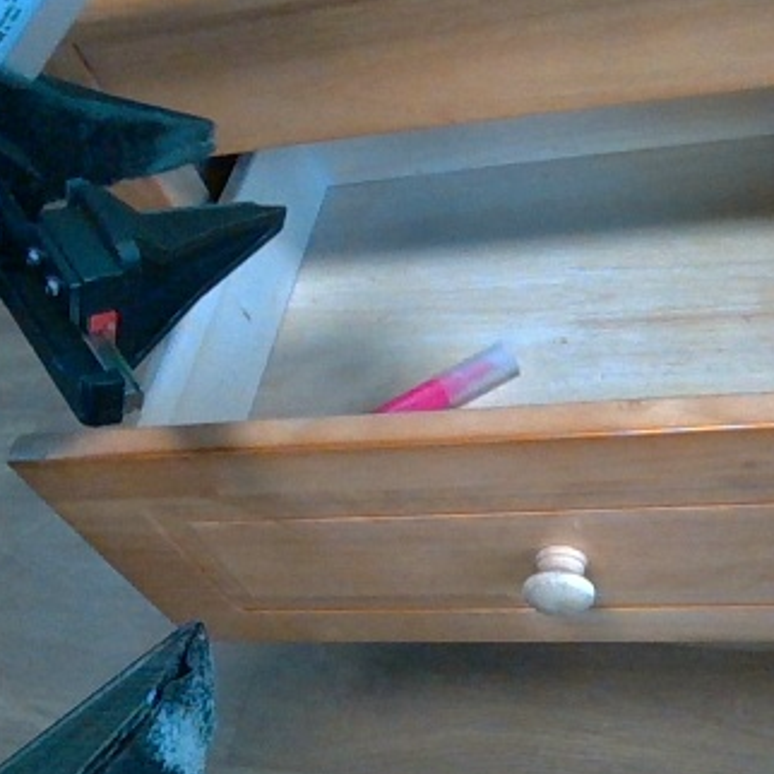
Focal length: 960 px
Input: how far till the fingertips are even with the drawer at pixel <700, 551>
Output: About 185mm.
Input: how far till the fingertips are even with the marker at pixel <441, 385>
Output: About 320mm.
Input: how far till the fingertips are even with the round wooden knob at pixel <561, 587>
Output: About 176mm.
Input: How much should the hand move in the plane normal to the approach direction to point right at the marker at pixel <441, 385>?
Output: To center the marker at pixel <441, 385> on the tool axis, the gripper moves 41mm left and 134mm down.
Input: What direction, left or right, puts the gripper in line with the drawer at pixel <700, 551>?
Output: My answer: right.
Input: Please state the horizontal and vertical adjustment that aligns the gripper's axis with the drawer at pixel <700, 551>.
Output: To line the gripper up with the drawer at pixel <700, 551> in its own frame, it should move 56mm right and 127mm down.
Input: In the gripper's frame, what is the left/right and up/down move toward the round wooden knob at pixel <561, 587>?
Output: It's 9mm right and 136mm down in the gripper's frame.
